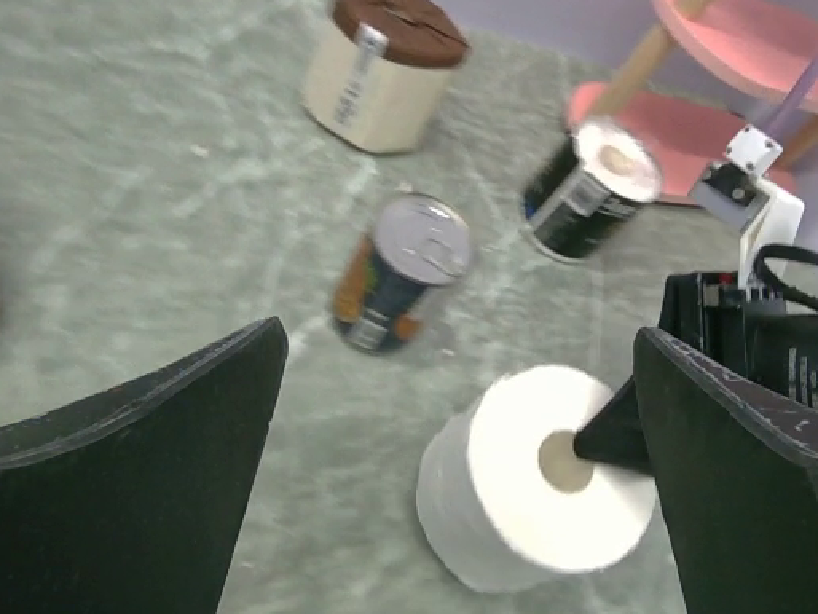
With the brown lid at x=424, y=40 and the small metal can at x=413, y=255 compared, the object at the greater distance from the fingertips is the brown lid.
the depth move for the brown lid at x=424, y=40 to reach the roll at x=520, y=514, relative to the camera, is closer
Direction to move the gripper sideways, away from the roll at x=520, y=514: left.
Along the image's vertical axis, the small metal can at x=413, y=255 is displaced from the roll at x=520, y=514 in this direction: up.
